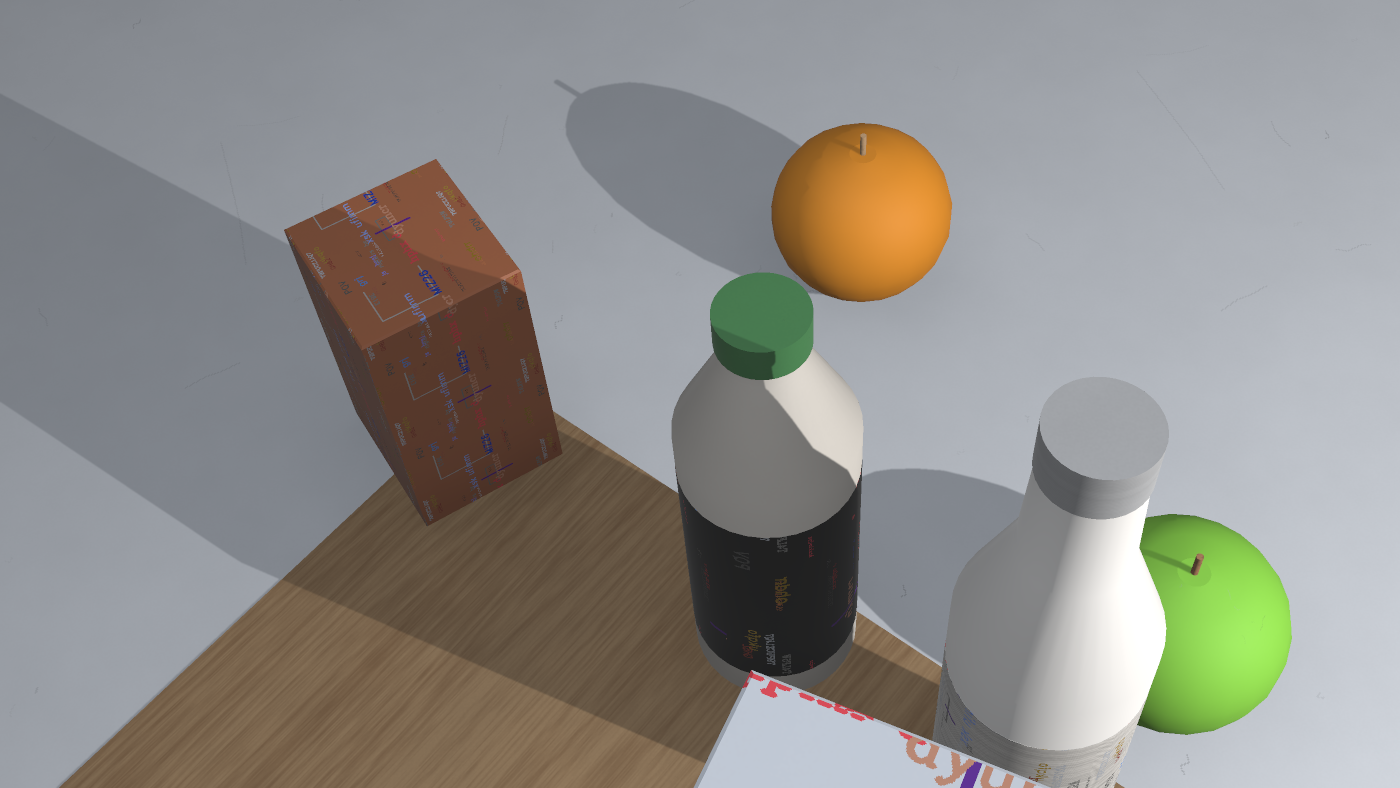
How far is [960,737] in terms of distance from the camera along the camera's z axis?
48.2 centimetres

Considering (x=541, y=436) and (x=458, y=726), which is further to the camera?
(x=541, y=436)

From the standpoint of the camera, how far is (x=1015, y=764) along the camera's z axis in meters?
0.468

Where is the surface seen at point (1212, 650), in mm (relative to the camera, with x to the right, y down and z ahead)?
(168, 84, 528)

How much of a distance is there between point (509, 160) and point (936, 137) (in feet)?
0.670

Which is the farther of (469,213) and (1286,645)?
(469,213)

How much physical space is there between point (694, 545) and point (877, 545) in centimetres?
11.9

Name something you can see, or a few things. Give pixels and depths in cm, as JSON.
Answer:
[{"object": "box", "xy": [430, 338], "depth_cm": 57.1}]

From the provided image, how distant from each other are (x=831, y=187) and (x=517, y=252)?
160 millimetres

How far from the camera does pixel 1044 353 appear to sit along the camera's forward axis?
0.683 metres

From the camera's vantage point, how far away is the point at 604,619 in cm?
61.9

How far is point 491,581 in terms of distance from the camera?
2.074 feet

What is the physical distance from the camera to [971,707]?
0.462m

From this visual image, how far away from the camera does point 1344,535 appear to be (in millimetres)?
622

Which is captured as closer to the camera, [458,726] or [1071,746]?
[1071,746]

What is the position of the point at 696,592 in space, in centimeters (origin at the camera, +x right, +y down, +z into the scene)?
(-0.1, 7.0, 56.9)

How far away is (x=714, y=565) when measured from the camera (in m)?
0.534

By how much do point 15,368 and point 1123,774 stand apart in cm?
49.8
